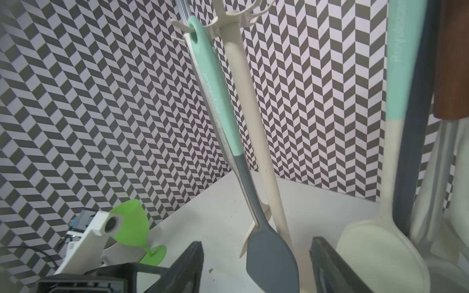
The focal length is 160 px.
1. Does the TCP fall short of the grey spatula blade at pixel <271, 258> after 4 in along its heading? Return a boolean.
False
2. Is the cream spoon at pixel <381, 254> within a radius of 4 in around the gripper fingertips? Return a boolean.
False
3. What translation, sideways and vertical only, points the jaws at the grey spatula blade at pixel <271, 258>? Use inches.
Adjust 1.2 in to the right and 4.9 in down.
